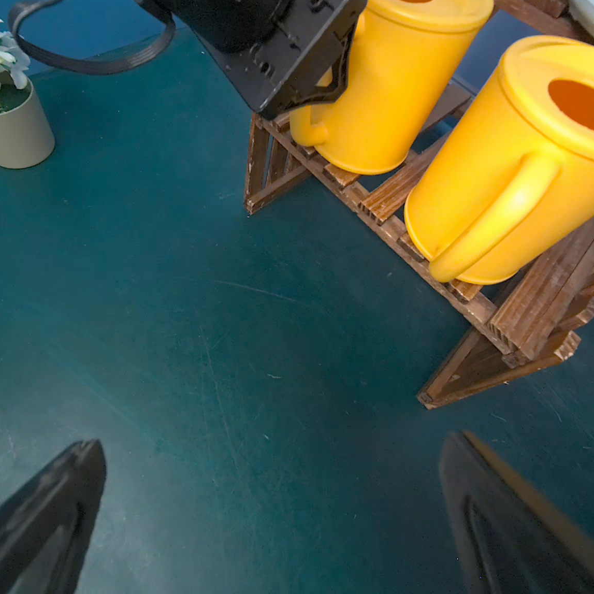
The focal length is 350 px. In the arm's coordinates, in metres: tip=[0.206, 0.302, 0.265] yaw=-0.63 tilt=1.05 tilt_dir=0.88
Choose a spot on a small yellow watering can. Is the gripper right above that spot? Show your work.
Small yellow watering can: pixel (571, 125)
Spot straight below the gripper: (229, 500)
Offset right in the picture ~ 0.144 m
Offset up in the picture ~ 0.137 m
Picture right, in the arm's axes = (cos(yaw), sin(yaw)) = (cos(-0.63), sin(-0.63)) = (0.808, -0.589)
Picture up, in the arm's axes = (-sin(yaw), cos(yaw)) = (0.589, 0.808)
Move = offset right * picture right + offset up * picture up = 0.144 * (0.808, -0.589) + 0.137 * (0.589, 0.808) = (0.197, 0.026) m
New position = tip + move = (0.206, 0.302) + (0.197, 0.026) = (0.403, 0.328) m
Length of the move = sqrt(0.197**2 + 0.026**2) = 0.199 m
Lined up (within 0.02 m)? 0.199 >= 0.02, so no
